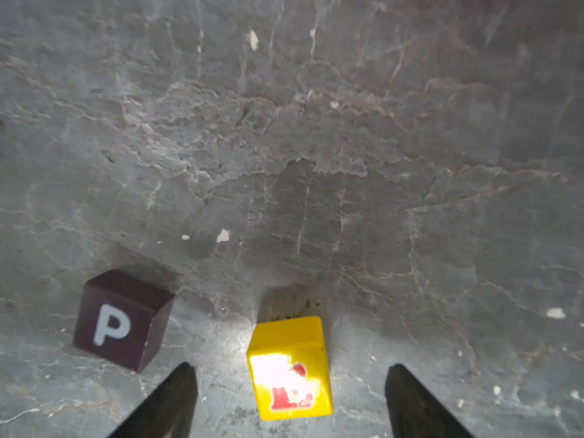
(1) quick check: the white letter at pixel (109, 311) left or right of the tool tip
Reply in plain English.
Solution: With respect to the fingers, the white letter at pixel (109, 311) is located on the left.
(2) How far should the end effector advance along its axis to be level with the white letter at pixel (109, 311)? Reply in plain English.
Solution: The approach-axis offset between the TCP and the white letter at pixel (109, 311) is 13 mm.
